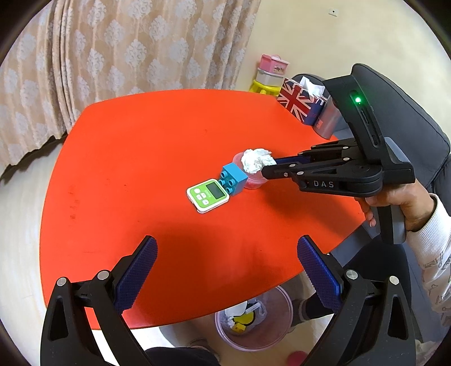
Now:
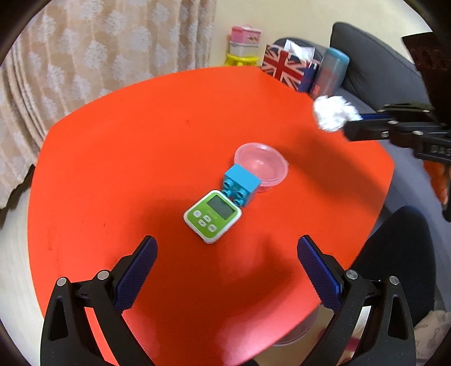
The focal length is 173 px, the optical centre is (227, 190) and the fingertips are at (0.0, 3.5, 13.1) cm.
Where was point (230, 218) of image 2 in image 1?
[220, 199]
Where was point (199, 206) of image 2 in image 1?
[199, 186]
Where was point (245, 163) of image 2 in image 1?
[239, 162]
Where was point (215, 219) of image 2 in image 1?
[209, 197]
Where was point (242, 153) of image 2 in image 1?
[239, 157]
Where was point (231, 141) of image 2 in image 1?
[235, 149]
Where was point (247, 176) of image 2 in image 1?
[238, 171]
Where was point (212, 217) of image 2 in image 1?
[207, 195]
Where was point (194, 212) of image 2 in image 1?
[195, 189]
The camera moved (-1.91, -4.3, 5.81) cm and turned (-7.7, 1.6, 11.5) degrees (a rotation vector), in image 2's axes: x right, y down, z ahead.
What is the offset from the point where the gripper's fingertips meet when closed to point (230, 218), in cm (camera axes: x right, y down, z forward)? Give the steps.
Same point in image 1: (220, 199)
Lens distortion: small
Corrected for the turn = (220, 199) rotated by (7.7, -1.6, -11.5) degrees = (215, 178)
Parallax in y = 178 - 218 = -40 px
Pixels from centre = 178 - 190 = -12 px
Depth = (focal length * move down - pixels from centre * move ahead) / parallax = (173 * (-4.3) - (-12) * 5.81) / (-40) = (-743.9 - (-69.72)) / (-40) = -674.18 / (-40) = 16.9 cm
Right of the camera = (x - centre x) * depth / focal length = (230 - 227) * 16.9 / 173 = 0.3 cm
Down from the camera = (y - centre y) * depth / focal length = (218 - 190) * 16.9 / 173 = 2.7 cm
From the fingertips = (right, down, depth) - fingertips = (0.3, 2.7, 16.9) - (0.0, 3.5, 13.1) = (0.3, -0.8, 3.8) cm
Between the fingers? no
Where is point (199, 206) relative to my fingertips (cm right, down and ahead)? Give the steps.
Same point in image 1: (199, 186)
Lens distortion: small
Corrected for the turn = (199, 186) rotated by (7.7, -1.6, -11.5) degrees = (191, 169)
Parallax in y = 169 - 206 = -37 px
Pixels from centre = 169 - 190 = -21 px
Depth = (focal length * move down - pixels from centre * move ahead) / parallax = (173 * (-4.3) - (-21) * 5.81) / (-37) = (-743.9 - (-122.01)) / (-37) = -621.89 / (-37) = 16.8 cm
Right of the camera = (x - centre x) * depth / focal length = (199 - 227) * 16.8 / 173 = -2.7 cm
Down from the camera = (y - centre y) * depth / focal length = (206 - 190) * 16.8 / 173 = 1.6 cm
From the fingertips = (right, down, depth) - fingertips = (-2.7, 1.6, 16.8) - (0.0, 3.5, 13.1) = (-2.7, -1.9, 3.7) cm
Between the fingers? no
